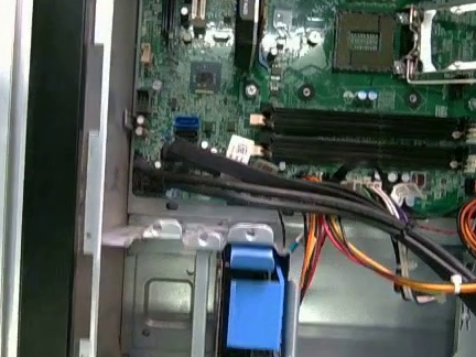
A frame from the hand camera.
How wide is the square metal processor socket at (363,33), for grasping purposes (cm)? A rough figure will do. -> 4 centimeters.
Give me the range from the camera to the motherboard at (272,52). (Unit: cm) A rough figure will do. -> 30 centimeters.
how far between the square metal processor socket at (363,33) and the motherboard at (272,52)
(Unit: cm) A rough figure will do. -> 7 centimeters.
